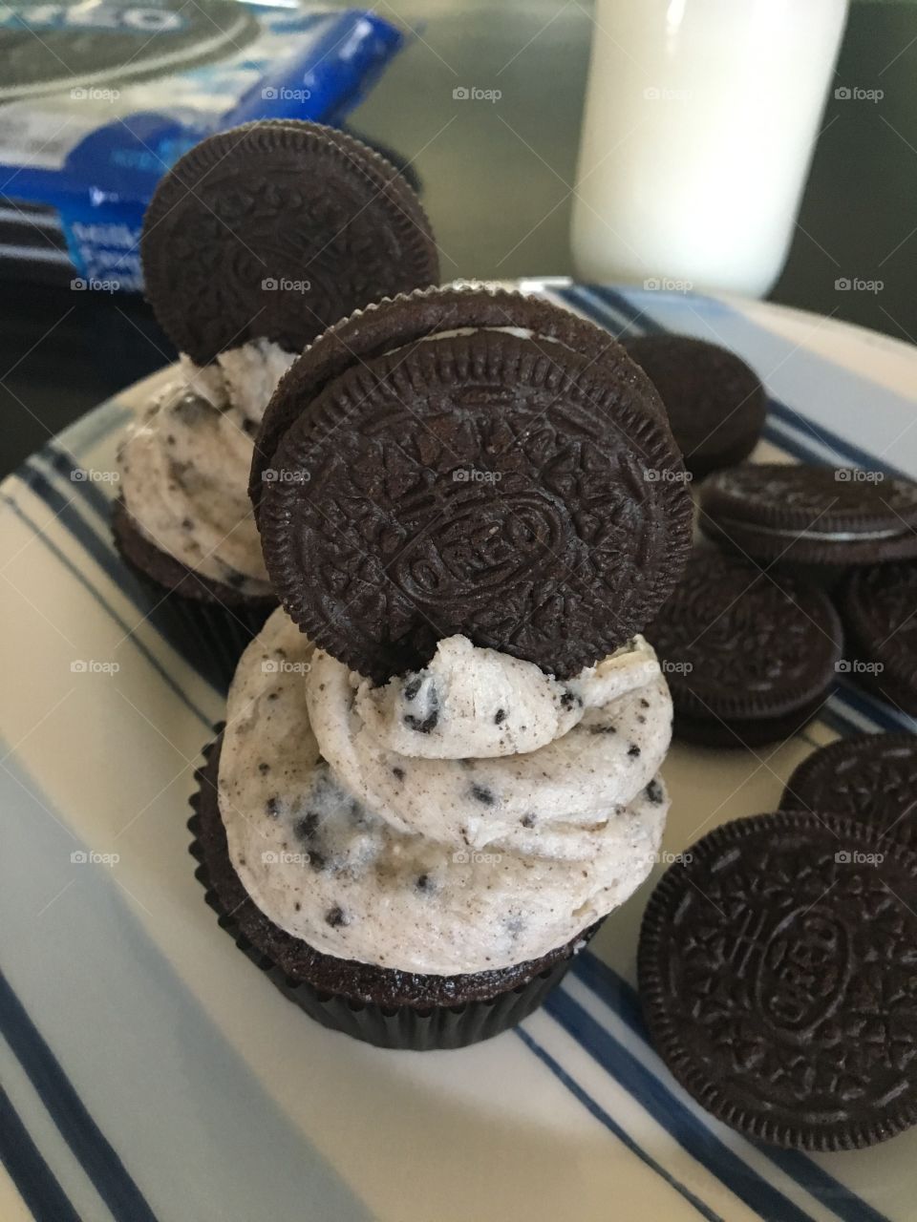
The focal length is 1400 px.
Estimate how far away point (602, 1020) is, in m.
0.18
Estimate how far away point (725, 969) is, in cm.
17.4
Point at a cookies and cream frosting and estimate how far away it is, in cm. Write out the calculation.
Location: (443, 799)
Opposite edges: (219, 799), (667, 799)
Apparent size = 667 - 219 = 448 px
True size ≈ 5.0 cm
Depth = focal length * true size / apparent size = 1400 * 5.0 / 448 = 15.6 cm
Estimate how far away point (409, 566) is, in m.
0.14
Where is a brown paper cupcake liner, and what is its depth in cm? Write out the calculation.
Location: (361, 1008)
Opposite edges: (196, 873), (504, 1030)
Apparent size = sqrt((504 - 196)^2 + (1030 - 873)^2) = 346 px
True size ≈ 4.2 cm
Depth = focal length * true size / apparent size = 1400 * 4.2 / 346 = 17.0 cm
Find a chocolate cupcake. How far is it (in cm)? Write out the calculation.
Location: (449, 668)
Opposite edges: (388, 1042), (504, 296)
Apparent size = sqrt((504 - 388)^2 + (1042 - 296)^2) = 755 px
True size ≈ 8.2 cm
Depth = focal length * true size / apparent size = 1400 * 8.2 / 755 = 15.2 cm
